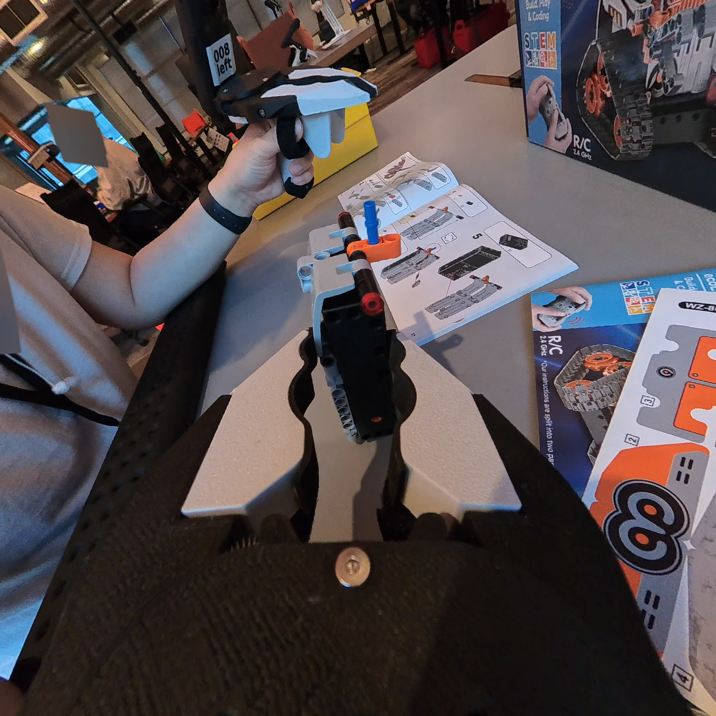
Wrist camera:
Distance of the surface at (125, 169) from the lens?
Answer:
285.4 cm
distance from camera to the surface at (68, 527)?
Answer:
27.6 cm
The surface at (135, 320) is how far from the camera?
Answer:
43.8 cm
Which of these is closer to the viewer: the surface at (466, 506) or the surface at (285, 335)?
Answer:
the surface at (466, 506)
Which of the surface at (496, 31) or the surface at (335, 120) is the shorter distance from the camera?
Answer:
the surface at (335, 120)
How far is it from the surface at (466, 506) over to the surface at (496, 31)?
Answer:
430.9 cm
Kindly provide the distance between the surface at (125, 169) and the surface at (135, 320).
Answer:
351.9 cm
The surface at (285, 335) from the surface at (68, 527), distance?
Answer:
26.4 cm
